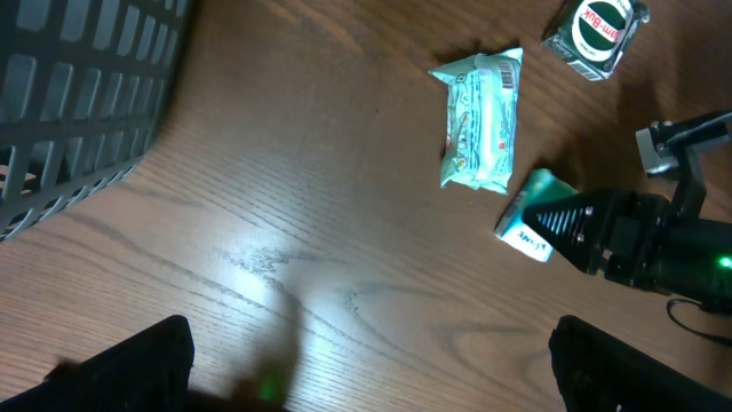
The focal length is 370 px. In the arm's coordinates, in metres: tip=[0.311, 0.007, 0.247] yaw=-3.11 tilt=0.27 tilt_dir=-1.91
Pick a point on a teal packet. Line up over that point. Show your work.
Teal packet: pixel (482, 78)
Going straight down, the gripper lands at: (340, 187)
Offset right in the picture ≈ 0.113 m
Offset up in the picture ≈ 0.095 m
Picture right, in the arm's axes = (cos(yaw), sin(yaw)) = (cos(-3.11), sin(-3.11)) = (-1.000, -0.032)
Picture up, in the arm's axes = (-sin(yaw), cos(yaw)) = (0.032, -1.000)
Move = offset right × picture right + offset up × picture up = 0.113 × (-1.000, -0.032) + 0.095 × (0.032, -1.000) = (-0.110, -0.099) m
New position = tip + move = (0.311, 0.007) + (-0.110, -0.099) = (0.201, -0.092) m
Distance to move = √((-0.110)² + (-0.099)²) = 0.148 m
Lined up before moving (within 0.02 m)? 0.148 ≥ 0.02, so no
